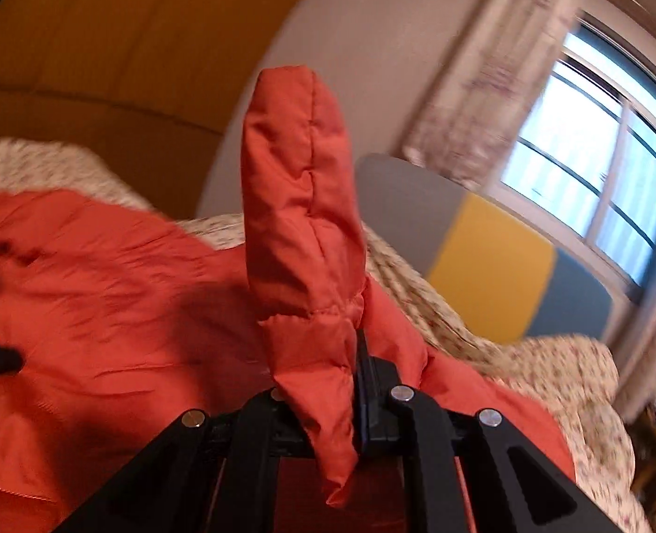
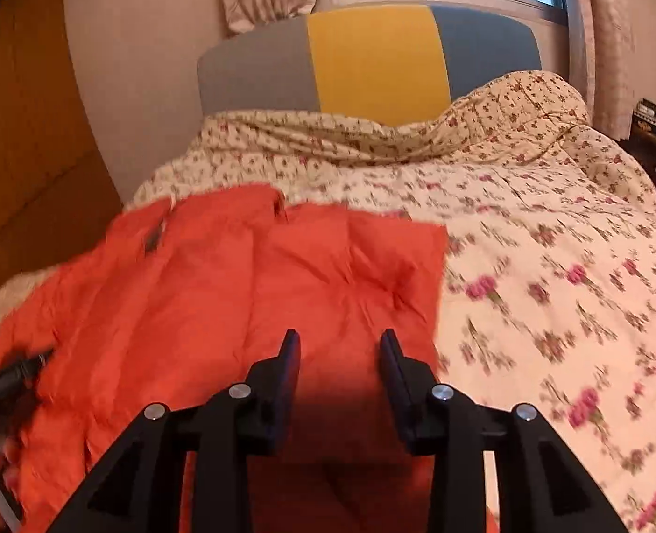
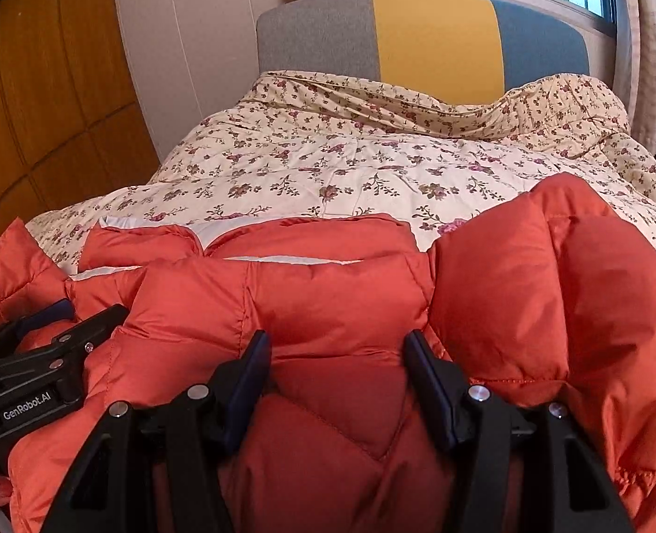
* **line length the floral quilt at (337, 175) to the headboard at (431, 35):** 72 cm.
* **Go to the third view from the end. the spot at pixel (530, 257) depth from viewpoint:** 81 cm.
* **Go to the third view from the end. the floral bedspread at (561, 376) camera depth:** 69 cm.
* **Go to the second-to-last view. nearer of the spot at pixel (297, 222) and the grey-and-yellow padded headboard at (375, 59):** The spot at pixel (297, 222).
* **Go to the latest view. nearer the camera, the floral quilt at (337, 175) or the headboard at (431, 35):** The floral quilt.
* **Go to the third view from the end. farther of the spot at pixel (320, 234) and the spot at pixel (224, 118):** The spot at pixel (224, 118).
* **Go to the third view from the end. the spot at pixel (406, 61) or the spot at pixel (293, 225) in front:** The spot at pixel (293, 225).
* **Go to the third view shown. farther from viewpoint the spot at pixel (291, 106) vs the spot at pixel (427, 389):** The spot at pixel (291, 106).
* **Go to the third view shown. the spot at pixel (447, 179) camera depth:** 26 cm.
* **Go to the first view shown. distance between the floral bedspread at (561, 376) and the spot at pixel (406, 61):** 154 cm.
